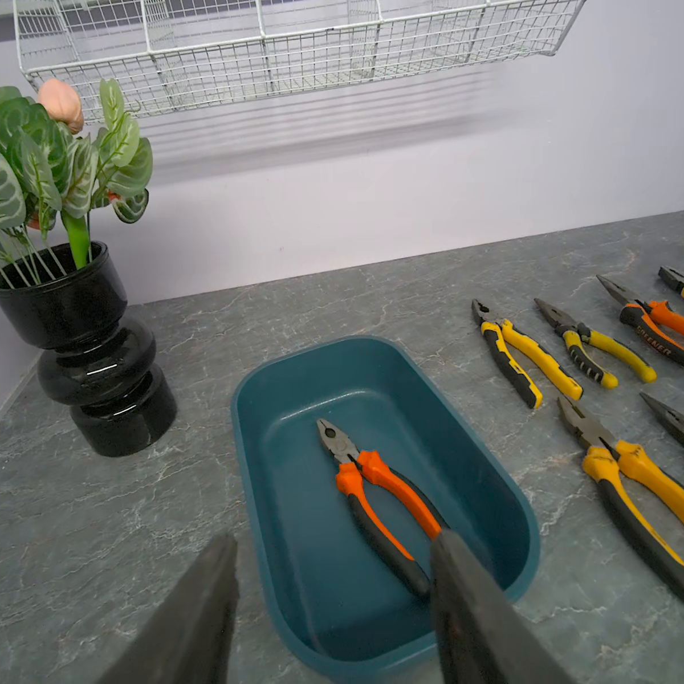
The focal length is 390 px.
**In this wrist-cam shot, is the black vase at [101, 376] right of the fingers?**
No

**Sideways move to line up with the yellow-handled pliers at [500, 333], please.**
Right: 20.4 centimeters

**Please give the three-axis offset from the jaws to the teal storage box at [352, 623].**
Right: 1.8 centimeters, then down: 18.4 centimeters, then forward: 8.4 centimeters

**Looking at the image, how far left or right of the fingertips is the orange-handled pliers at [360, 464]?**
Right: 3.0 centimeters

